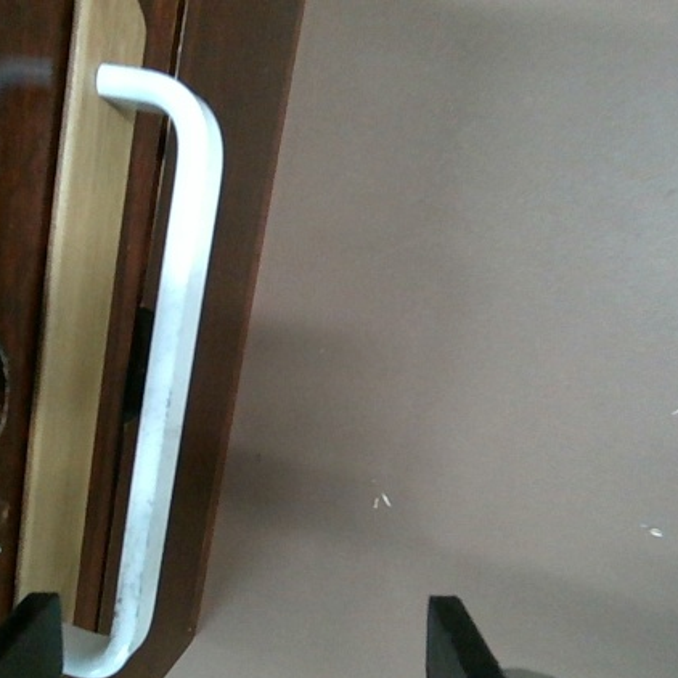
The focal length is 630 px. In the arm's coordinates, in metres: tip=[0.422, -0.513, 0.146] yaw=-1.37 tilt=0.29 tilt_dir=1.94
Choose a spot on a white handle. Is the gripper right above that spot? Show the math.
White handle: at (93, 657)
Spot straight below the gripper: (349, 474)
Offset right in the image ~ -0.047 m
Offset up in the image ~ -0.016 m
Image right, in the arm's axes = (cos(yaw), sin(yaw)) = (cos(-1.37), sin(-1.37)) = (0.199, -0.980)
Image up, in the arm's axes = (-sin(yaw), cos(yaw)) = (0.980, 0.199)
Move = offset right * image right + offset up * image up = -0.047 * (0.199, -0.980) + (-0.016) * (0.980, 0.199) = (-0.025, 0.043) m
New position = tip + move = (0.422, -0.513) + (-0.025, 0.043) = (0.397, -0.470) m
Length of the move = sqrt((-0.025)**2 + 0.043**2) = 0.050 m
Lined up (within 0.02 m)? 0.050 >= 0.02, so no
